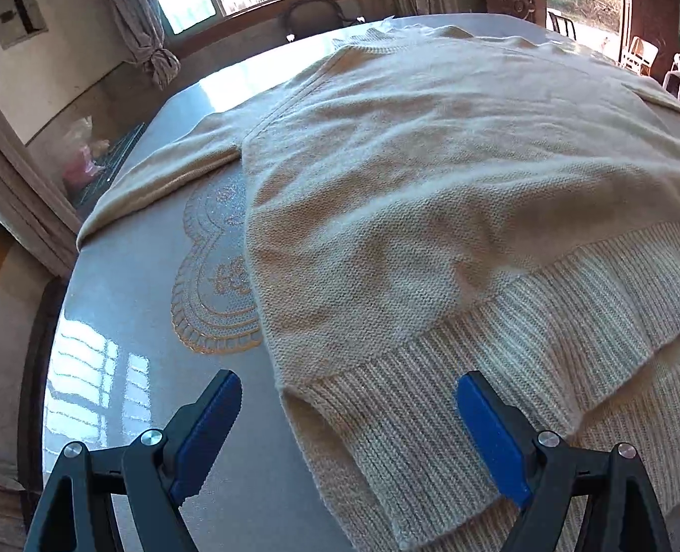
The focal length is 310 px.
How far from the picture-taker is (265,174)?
205 millimetres

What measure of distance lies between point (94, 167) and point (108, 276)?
5.443 ft

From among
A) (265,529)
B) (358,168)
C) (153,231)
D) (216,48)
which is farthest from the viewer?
(216,48)

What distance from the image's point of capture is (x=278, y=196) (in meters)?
0.185

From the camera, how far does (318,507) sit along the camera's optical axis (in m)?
0.110

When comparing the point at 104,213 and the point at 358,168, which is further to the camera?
the point at 104,213

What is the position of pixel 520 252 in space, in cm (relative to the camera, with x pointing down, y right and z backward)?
(-1.2, 8.3, -12.5)

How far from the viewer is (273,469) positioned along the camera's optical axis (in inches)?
4.92

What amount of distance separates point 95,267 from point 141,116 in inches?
102.68

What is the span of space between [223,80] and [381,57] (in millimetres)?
393

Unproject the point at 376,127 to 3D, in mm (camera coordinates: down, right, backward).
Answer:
(-110, 27, -209)

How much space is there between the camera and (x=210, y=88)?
53.6cm

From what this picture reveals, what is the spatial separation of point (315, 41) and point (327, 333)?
27.97 inches

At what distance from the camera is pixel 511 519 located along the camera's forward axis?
77 mm

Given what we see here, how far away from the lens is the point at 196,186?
284 mm

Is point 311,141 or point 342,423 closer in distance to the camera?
point 342,423

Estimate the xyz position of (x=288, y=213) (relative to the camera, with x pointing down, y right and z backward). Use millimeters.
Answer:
(-36, -29, -172)

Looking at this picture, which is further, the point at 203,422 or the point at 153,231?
the point at 153,231

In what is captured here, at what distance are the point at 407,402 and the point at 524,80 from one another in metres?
0.326

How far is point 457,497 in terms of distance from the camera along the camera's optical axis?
0.280ft

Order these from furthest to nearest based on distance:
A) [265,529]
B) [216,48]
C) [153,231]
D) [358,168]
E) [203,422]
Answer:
1. [216,48]
2. [153,231]
3. [358,168]
4. [265,529]
5. [203,422]

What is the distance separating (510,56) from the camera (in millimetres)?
280

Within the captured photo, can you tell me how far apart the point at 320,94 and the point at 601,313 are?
0.308 meters
